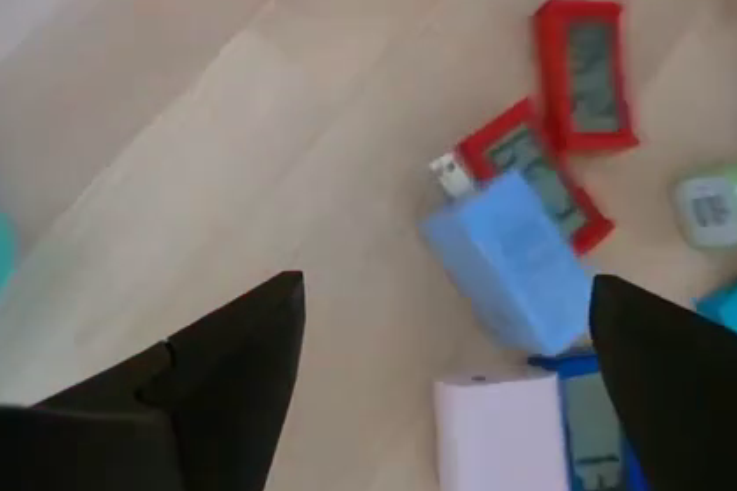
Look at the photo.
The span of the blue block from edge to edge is 6 centimeters.
